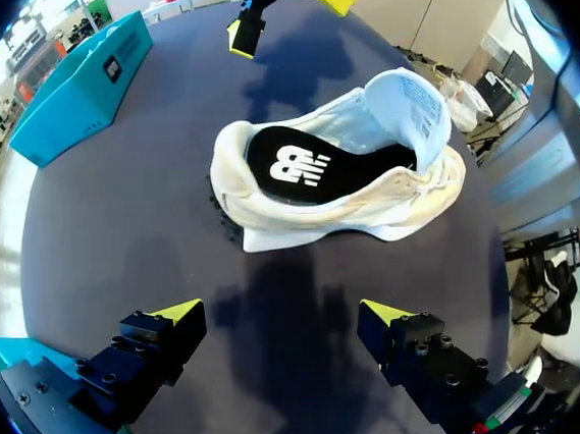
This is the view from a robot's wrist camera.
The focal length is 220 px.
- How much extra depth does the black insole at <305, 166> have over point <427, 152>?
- Looks like 4.0 cm.
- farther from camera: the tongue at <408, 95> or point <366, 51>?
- That's point <366, 51>.
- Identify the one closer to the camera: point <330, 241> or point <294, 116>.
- Point <330, 241> is in front.
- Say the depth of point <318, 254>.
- Approximately 21.7 cm.
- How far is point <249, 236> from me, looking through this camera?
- Point <249, 236> sits about 19.2 cm away.
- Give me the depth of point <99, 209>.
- 21.8 cm, roughly.
